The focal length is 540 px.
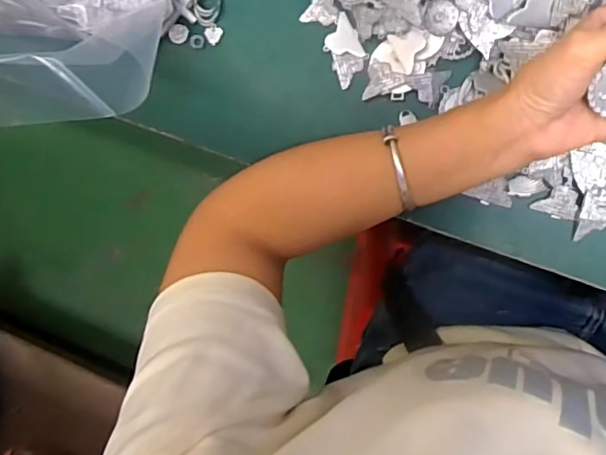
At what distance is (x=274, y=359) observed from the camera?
30.9cm

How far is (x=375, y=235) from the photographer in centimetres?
99.6

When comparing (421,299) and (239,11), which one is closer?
(239,11)

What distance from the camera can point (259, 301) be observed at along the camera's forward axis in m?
0.325

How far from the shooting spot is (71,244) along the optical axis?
133.8 cm

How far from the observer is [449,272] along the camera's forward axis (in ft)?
1.686

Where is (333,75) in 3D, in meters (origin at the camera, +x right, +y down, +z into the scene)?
(0.023, -0.115, 0.393)

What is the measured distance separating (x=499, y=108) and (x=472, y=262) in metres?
0.232

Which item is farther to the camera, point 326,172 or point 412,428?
point 326,172

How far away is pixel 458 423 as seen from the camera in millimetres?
268

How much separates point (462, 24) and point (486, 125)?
8.7 centimetres

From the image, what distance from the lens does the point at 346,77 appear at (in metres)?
0.390

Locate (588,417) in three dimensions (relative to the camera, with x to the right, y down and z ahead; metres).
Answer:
(0.145, 0.095, 0.274)

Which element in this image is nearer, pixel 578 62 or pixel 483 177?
pixel 578 62

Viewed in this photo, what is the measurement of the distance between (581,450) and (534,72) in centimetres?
19.3

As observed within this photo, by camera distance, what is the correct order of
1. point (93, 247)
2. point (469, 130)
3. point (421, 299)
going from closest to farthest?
point (469, 130), point (421, 299), point (93, 247)

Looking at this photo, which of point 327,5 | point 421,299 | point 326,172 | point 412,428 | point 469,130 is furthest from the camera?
point 421,299

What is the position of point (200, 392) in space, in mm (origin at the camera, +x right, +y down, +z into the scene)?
(-48, 78, 271)

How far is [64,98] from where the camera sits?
328 mm

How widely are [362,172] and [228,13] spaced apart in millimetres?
173

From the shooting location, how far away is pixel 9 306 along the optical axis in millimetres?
1294

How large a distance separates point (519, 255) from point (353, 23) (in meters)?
0.209

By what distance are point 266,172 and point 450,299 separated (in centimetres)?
24.0
